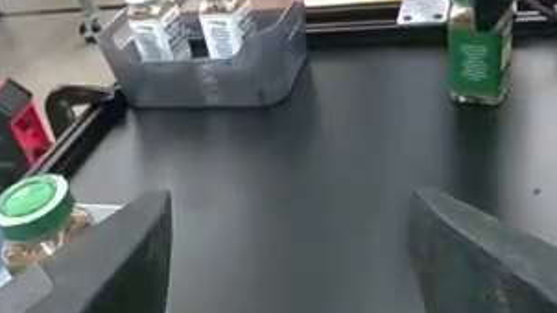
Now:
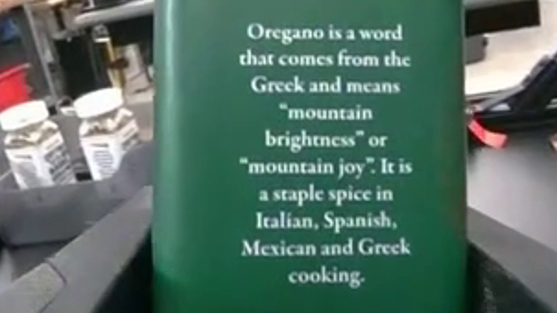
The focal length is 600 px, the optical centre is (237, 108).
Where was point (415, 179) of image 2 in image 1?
moved
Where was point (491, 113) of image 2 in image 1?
out of view
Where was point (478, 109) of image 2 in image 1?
out of view
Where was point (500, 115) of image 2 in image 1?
out of view
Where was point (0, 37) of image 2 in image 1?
out of view
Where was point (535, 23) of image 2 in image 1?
out of view
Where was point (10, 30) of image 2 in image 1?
out of view
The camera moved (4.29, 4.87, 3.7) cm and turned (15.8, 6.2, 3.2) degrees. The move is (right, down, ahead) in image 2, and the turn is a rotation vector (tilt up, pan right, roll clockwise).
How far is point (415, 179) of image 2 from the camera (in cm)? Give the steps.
Same point in image 1: it moved, so can't triangulate
Estimated depth: about 7.8 cm
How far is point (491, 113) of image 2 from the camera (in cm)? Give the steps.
Same point in image 1: out of view, so can't triangulate
Estimated depth: about 55.3 cm
